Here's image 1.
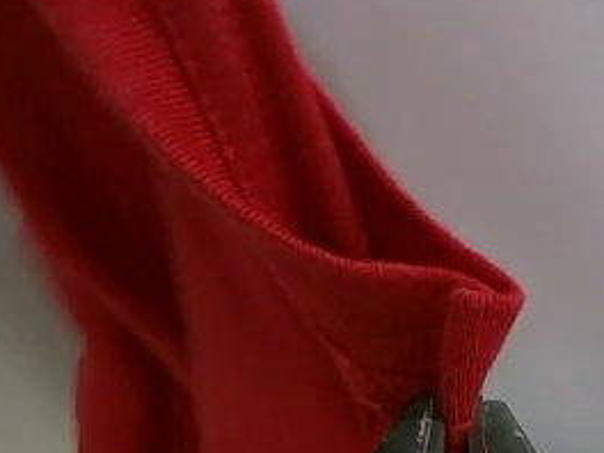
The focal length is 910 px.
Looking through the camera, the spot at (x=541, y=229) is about 52.5 cm away.
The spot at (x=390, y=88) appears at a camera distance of 55.1 cm.
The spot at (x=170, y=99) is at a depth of 15.2 cm.
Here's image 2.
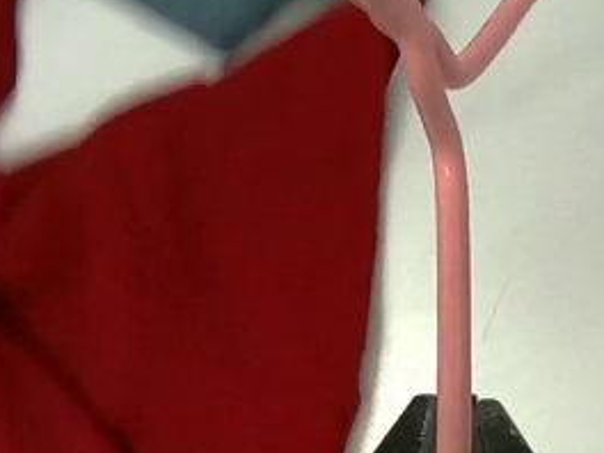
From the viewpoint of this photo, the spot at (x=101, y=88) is 40.1 cm away.
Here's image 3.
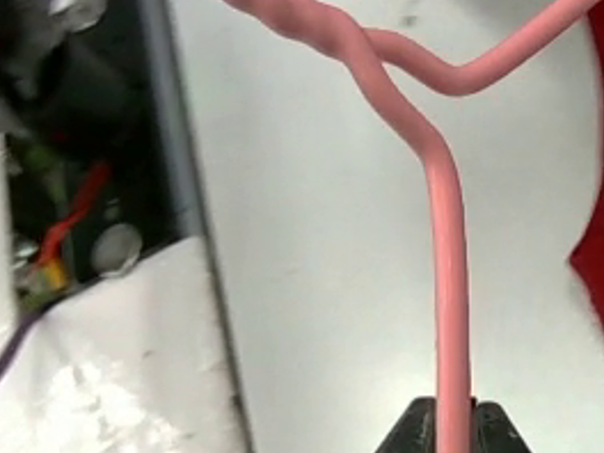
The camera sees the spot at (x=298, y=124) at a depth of 49.1 cm.
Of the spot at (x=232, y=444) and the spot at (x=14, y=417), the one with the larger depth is the spot at (x=14, y=417).
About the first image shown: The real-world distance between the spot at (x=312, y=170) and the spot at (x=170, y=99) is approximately 2.5 cm.
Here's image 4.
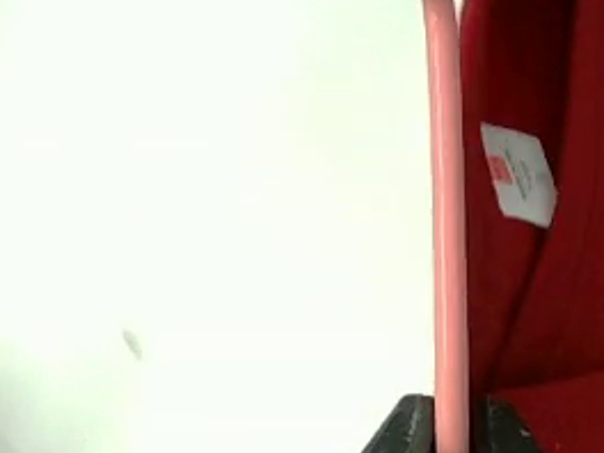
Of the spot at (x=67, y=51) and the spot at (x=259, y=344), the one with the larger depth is the spot at (x=67, y=51).
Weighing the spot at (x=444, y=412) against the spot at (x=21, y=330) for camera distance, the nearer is the spot at (x=444, y=412).
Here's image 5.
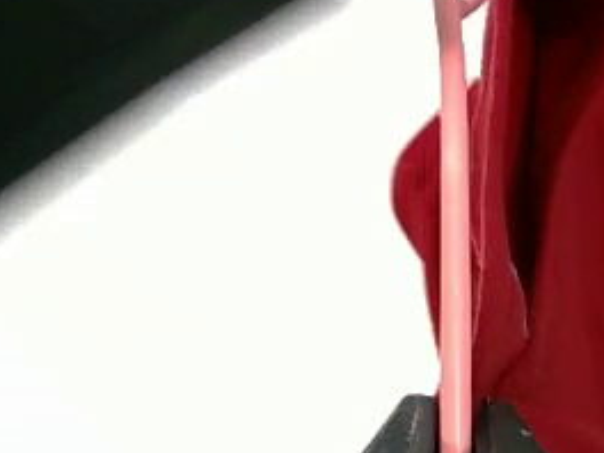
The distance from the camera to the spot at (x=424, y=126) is 51.9 cm.
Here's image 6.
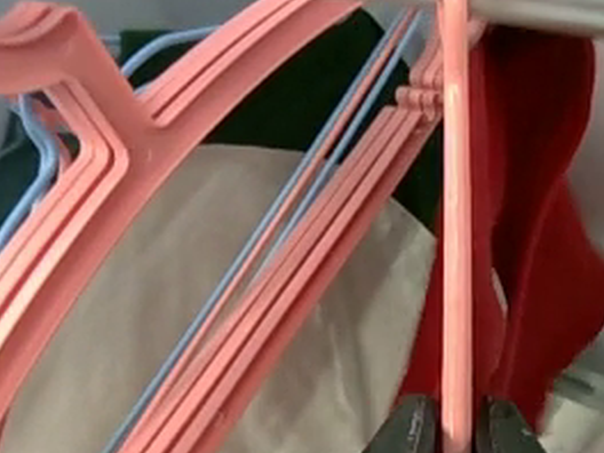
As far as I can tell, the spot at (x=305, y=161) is 43.5 cm from the camera.
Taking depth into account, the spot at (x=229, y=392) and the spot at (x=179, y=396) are 1.9 cm apart.
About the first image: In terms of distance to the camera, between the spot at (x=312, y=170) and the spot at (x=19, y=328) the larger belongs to the spot at (x=19, y=328).
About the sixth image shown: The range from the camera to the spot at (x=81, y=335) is 45.3 cm.
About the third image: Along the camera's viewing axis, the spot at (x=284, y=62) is 51.2 cm out.
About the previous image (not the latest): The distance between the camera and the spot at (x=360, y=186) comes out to 51.2 cm.
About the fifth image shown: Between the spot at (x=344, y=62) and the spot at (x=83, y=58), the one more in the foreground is the spot at (x=83, y=58).
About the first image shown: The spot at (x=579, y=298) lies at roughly 52.5 cm from the camera.
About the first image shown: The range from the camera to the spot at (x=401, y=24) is 53.4 cm.
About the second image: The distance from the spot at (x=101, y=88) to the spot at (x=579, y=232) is 21.0 cm.
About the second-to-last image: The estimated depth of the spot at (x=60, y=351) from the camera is 51.1 cm.
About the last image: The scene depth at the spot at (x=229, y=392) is 36.0 cm.
